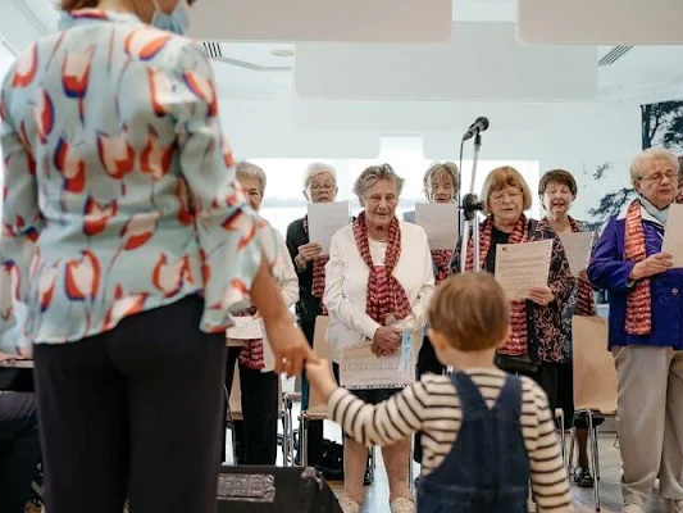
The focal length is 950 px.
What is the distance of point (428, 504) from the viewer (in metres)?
2.00

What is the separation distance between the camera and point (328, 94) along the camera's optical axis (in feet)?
24.0

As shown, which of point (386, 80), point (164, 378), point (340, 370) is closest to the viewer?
point (164, 378)

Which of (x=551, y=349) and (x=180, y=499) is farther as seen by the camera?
(x=551, y=349)

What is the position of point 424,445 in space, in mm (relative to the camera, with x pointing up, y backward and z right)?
(-395, -1990, 174)

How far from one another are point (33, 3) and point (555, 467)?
648 cm

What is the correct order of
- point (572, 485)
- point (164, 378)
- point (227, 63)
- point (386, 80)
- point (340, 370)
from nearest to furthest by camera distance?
1. point (164, 378)
2. point (340, 370)
3. point (572, 485)
4. point (386, 80)
5. point (227, 63)

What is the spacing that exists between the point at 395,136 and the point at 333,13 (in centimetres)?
491

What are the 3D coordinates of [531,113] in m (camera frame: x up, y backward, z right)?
(1.46, -9.70, 1.94)

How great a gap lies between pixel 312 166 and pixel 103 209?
402cm

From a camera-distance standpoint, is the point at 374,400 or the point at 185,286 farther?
the point at 374,400

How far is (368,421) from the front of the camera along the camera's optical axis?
1.95m

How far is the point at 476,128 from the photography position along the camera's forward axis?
3727mm

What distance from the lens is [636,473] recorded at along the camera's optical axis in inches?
159

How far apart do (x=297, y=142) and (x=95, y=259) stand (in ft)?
29.5

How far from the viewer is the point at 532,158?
10.1 meters

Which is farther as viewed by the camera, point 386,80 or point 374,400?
point 386,80

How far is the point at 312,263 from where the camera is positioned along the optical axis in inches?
192

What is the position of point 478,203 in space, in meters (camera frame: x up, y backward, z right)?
(0.20, -3.65, 0.53)

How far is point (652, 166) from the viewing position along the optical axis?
4037 millimetres

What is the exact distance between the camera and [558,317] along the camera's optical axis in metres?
4.18

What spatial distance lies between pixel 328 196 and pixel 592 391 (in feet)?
5.76

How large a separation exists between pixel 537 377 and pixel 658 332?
0.56m
